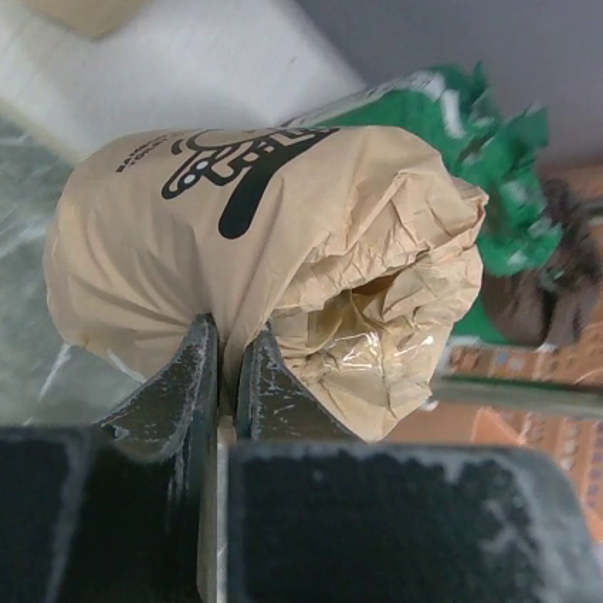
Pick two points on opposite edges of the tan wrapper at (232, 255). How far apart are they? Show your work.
True span: about 13.3 cm
Endpoints: (52, 221), (474, 301)
Span in the image = sqrt((474 - 52)^2 + (301 - 221)^2) = 430 px
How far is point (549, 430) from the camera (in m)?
0.66
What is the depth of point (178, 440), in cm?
7.2
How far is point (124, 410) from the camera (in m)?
0.09
